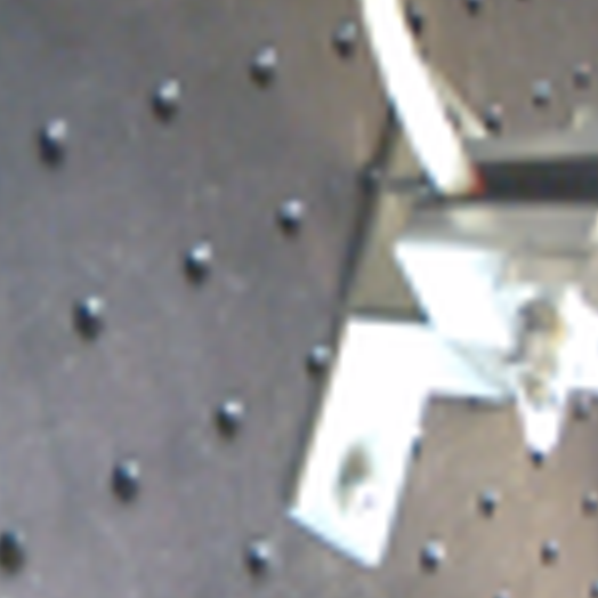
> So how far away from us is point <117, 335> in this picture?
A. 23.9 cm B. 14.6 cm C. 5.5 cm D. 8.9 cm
B
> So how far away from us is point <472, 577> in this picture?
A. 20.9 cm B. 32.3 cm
A
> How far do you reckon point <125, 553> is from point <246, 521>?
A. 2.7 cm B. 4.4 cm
A
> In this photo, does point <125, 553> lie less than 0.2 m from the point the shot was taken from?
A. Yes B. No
A
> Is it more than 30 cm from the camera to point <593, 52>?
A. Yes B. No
B
